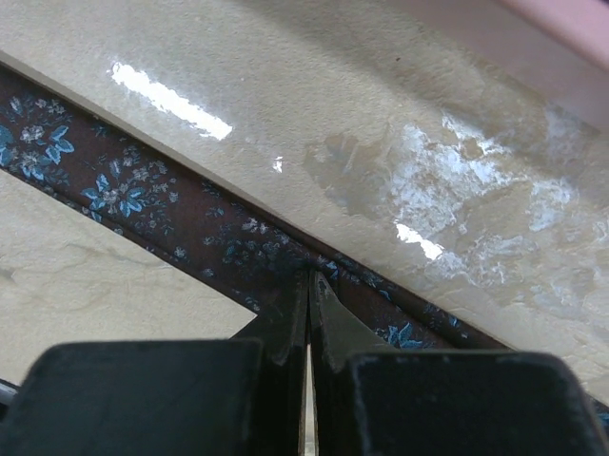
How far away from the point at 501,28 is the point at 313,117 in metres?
0.07

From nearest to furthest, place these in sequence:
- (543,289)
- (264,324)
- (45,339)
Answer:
(264,324)
(543,289)
(45,339)

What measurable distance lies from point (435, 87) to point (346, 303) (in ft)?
0.28

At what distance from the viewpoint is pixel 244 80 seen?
126 mm

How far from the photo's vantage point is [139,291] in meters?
0.16

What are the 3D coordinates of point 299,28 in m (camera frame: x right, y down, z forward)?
(-0.004, -0.066, 0.119)

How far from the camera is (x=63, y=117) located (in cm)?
13.2

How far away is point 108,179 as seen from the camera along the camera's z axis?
0.14 metres

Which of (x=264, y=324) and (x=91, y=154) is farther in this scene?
(x=91, y=154)

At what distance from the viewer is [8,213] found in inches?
6.03

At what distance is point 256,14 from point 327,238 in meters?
0.08

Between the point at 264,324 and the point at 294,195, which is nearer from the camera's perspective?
the point at 264,324

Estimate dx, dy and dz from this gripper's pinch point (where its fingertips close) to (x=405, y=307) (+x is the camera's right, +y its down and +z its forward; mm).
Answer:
(40, 12, 4)

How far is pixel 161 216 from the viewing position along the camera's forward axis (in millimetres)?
139

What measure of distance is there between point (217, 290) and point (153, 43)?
0.303 feet

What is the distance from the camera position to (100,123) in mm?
133

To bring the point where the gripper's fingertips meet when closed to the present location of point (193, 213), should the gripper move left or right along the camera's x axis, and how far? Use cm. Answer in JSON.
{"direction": "left", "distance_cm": 4.3}

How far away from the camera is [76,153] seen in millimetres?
134

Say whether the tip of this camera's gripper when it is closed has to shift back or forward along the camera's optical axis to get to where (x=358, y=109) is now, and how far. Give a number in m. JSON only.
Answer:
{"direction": "back", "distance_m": 0.022}

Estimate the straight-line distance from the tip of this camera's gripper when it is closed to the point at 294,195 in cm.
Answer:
3.4

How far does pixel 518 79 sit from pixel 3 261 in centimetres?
21.7

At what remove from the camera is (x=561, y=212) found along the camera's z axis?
0.448ft

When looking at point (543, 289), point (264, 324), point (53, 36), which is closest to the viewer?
point (264, 324)

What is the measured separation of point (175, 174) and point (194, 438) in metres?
0.12

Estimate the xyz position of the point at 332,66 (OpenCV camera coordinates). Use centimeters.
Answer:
(0.7, -5.5, 12.3)

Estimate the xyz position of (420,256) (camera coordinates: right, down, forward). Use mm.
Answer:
(43, 9, 148)
